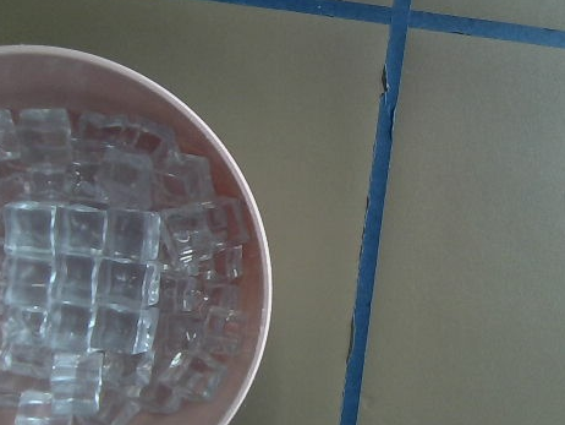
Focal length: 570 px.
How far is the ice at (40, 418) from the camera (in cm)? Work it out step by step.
True span ≈ 2.6 cm
Endpoints: (15, 418), (71, 418)
Span in pixels = 71 − 15 = 56 px
Depth = focal length × true span ÷ span in pixels = 570 × 2.6 ÷ 56 = 26.5 cm
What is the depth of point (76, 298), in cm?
27.9
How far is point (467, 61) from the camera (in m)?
0.333
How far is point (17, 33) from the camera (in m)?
0.325
